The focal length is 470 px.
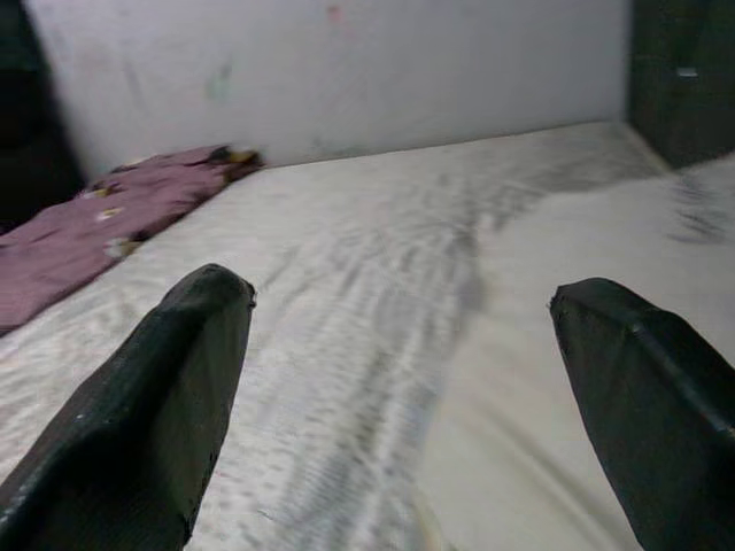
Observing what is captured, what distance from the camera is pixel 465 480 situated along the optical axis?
238 millimetres

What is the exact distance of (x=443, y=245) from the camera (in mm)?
761

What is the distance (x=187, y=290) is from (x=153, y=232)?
1171 millimetres

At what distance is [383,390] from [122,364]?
444mm

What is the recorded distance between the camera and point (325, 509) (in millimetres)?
382

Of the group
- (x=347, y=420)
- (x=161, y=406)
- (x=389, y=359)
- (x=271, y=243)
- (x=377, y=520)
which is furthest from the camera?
(x=271, y=243)

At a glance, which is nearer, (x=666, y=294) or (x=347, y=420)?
(x=666, y=294)

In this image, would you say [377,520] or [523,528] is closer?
[523,528]

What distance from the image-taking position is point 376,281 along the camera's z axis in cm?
69.8

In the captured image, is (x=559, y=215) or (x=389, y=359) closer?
(x=559, y=215)

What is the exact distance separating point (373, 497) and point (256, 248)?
61.5 centimetres

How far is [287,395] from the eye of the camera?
51.1cm

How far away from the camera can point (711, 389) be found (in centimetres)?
6.2

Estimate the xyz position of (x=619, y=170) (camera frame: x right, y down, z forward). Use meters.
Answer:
(0.462, -0.184, 0.862)

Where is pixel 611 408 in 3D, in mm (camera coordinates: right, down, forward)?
(42, 24, 81)

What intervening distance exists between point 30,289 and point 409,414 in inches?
33.60

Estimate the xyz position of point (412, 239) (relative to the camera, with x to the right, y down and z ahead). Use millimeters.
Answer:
(75, -53, 802)

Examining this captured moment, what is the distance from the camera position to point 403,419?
451mm

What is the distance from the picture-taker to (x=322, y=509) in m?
0.38

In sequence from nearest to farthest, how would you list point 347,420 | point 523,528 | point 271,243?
point 523,528 → point 347,420 → point 271,243

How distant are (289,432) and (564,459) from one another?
31.7 cm

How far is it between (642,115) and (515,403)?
944 mm

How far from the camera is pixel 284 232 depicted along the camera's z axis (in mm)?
954
